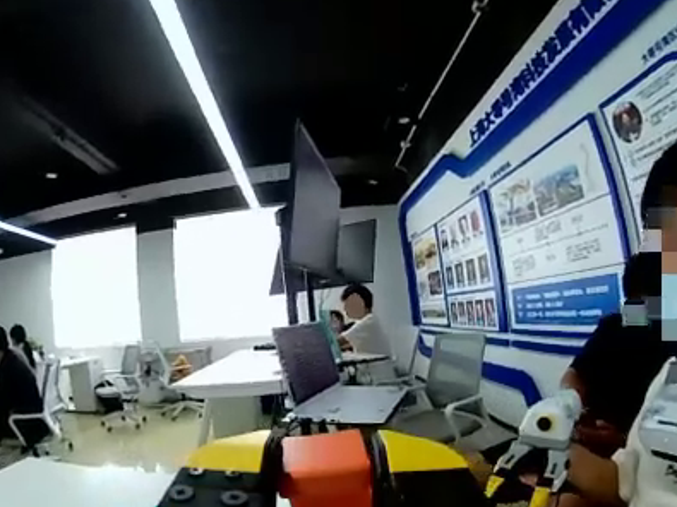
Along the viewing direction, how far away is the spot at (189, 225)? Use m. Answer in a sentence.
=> Relative to the camera, the spot at (189, 225) sits at a depth of 4.72m.
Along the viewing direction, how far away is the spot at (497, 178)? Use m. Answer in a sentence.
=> Relative to the camera, the spot at (497, 178) sits at a depth of 2.35m.
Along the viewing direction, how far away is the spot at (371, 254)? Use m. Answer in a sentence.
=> Relative to the camera, the spot at (371, 254) sits at a depth of 1.73m.
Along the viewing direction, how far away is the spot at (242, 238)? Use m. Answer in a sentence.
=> Relative to the camera, the spot at (242, 238) sits at a depth of 4.74m.
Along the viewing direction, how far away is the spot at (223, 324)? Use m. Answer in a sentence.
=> Relative to the camera, the spot at (223, 324) sits at a depth of 4.48m.
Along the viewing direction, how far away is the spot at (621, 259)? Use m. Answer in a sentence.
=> Relative to the camera, the spot at (621, 259) sits at a depth of 1.27m.
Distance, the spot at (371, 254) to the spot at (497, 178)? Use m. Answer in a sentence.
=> A straight line from the spot at (371, 254) to the spot at (497, 178) would be 1.28m long.
